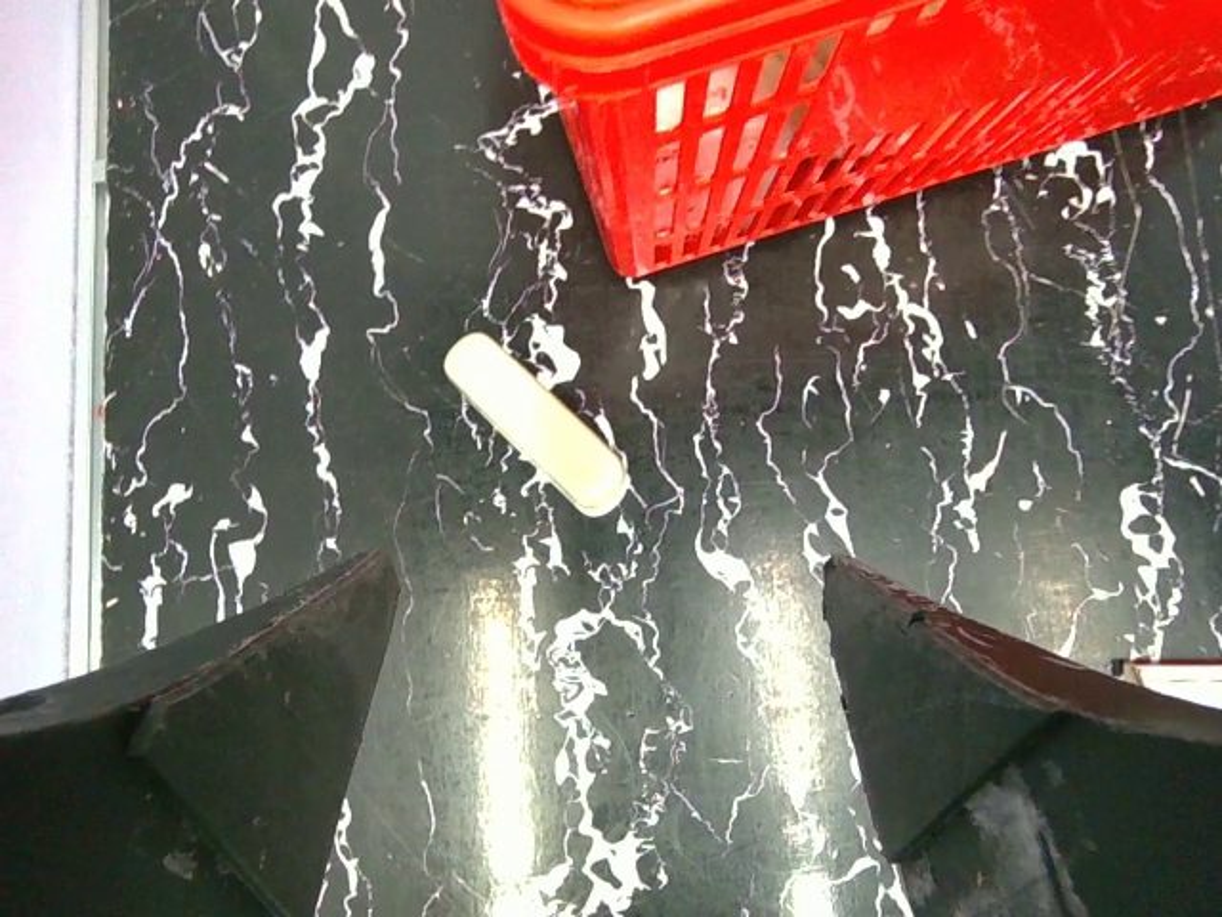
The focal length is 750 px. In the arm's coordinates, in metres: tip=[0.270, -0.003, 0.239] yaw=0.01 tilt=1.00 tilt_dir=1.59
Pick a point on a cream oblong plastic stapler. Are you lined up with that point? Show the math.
Cream oblong plastic stapler: pixel (527, 415)
Going straight down, the gripper lands at: (609, 565)
Error right in the picture ≈ -0.037 m
Error up in the picture ≈ 0.066 m
Picture right, in the arm's axes = (cos(yaw), sin(yaw)) = (cos(0.01), sin(0.01)) = (1.000, 0.010)
Picture up, in the arm's axes = (-sin(yaw), cos(yaw)) = (-0.010, 1.000)
Move = error right × picture right + error up × picture up = -0.037 × (1.000, 0.010) + 0.066 × (-0.010, 1.000) = (-0.038, 0.066) m
Goal = tip + move = (0.270, -0.003) + (-0.038, 0.066) = (0.232, 0.063) m
Distance to move = √((-0.038)² + 0.066²) = 0.076 m
Lined up (within 0.02 m)? 0.076 ≥ 0.02, so no
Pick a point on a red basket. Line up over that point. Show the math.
Red basket: pixel (732, 123)
Going straight down, the gripper lands at: (609, 565)
Error right in the picture ≈ 0.037 m
Error up in the picture ≈ 0.139 m
Picture right, in the arm's axes = (cos(yaw), sin(yaw)) = (cos(0.01), sin(0.01)) = (1.000, 0.010)
Picture up, in the arm's axes = (-sin(yaw), cos(yaw)) = (-0.010, 1.000)
Move = error right × picture right + error up × picture up = 0.037 × (1.000, 0.010) + 0.139 × (-0.010, 1.000) = (0.036, 0.139) m
Goal = tip + move = (0.270, -0.003) + (0.036, 0.139) = (0.306, 0.136) m
Distance to move = √(0.036² + 0.139²) = 0.144 m
Lined up to begin with (within 0.02 m)? 0.144 ≥ 0.02, so no
